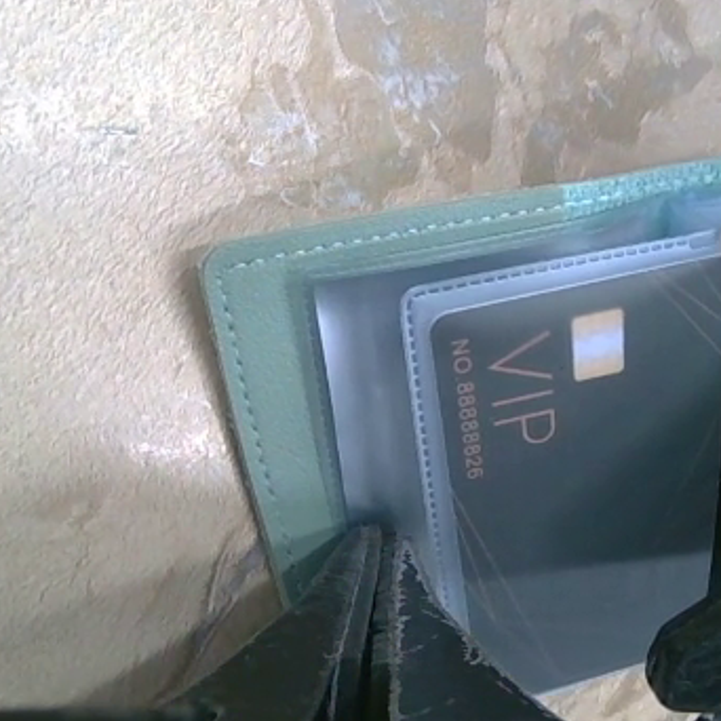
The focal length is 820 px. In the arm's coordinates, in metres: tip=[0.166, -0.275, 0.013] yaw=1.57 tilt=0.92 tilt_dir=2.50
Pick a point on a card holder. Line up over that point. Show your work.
Card holder: at (262, 365)
Where the gripper would land: (360, 543)
Offset right in the image ≈ -0.020 m
Offset up in the image ≈ 0.034 m
Image right, in the arm's axes = (cos(yaw), sin(yaw)) = (cos(1.57), sin(1.57)) = (0.001, 1.000)
Image up, in the arm's axes = (-sin(yaw), cos(yaw)) = (-1.000, 0.001)
Move = offset right × image right + offset up × image up = -0.020 × (0.001, 1.000) + 0.034 × (-1.000, 0.001) = (-0.034, -0.020) m
Target = tip + move = (0.166, -0.275) + (-0.034, -0.020) = (0.132, -0.295) m
Length of the move = √((-0.034)² + (-0.020)²) = 0.039 m
Lined up before moving (within 0.02 m)? 0.039 ≥ 0.02, so no
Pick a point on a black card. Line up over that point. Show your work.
Black card: at (580, 473)
Where the gripper would land: (360, 543)
Offset right in the image ≈ 0.036 m
Offset up in the image ≈ 0.012 m
Image right, in the arm's axes = (cos(yaw), sin(yaw)) = (cos(1.57), sin(1.57)) = (0.001, 1.000)
Image up, in the arm's axes = (-sin(yaw), cos(yaw)) = (-1.000, 0.001)
Move = offset right × image right + offset up × image up = 0.036 × (0.001, 1.000) + 0.012 × (-1.000, 0.001) = (-0.012, 0.036) m
Target = tip + move = (0.166, -0.275) + (-0.012, 0.036) = (0.154, -0.239) m
Length of the move = √((-0.012)² + 0.036²) = 0.038 m
Lined up before moving (within 0.02 m)? 0.038 ≥ 0.02, so no
